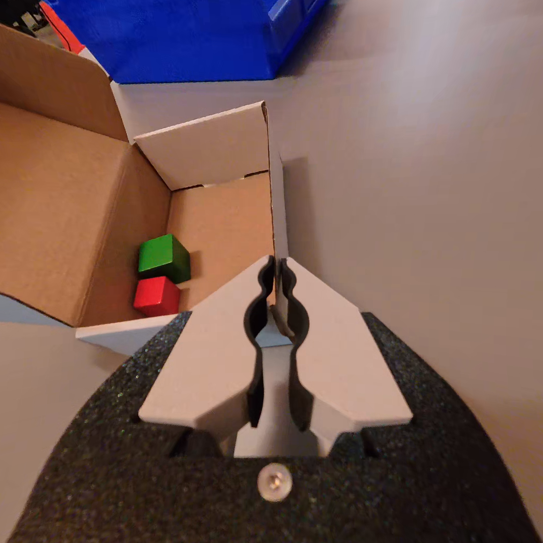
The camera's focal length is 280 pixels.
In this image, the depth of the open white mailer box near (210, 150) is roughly 22.4 cm.
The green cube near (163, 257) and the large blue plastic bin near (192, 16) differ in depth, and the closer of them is the green cube.
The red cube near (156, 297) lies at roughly 18.1 cm from the camera.
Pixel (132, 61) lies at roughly 37.8 cm from the camera.
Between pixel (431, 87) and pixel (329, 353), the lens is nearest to pixel (329, 353).
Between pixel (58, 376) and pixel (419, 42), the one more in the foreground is pixel (58, 376).
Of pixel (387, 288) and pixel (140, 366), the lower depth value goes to pixel (140, 366).
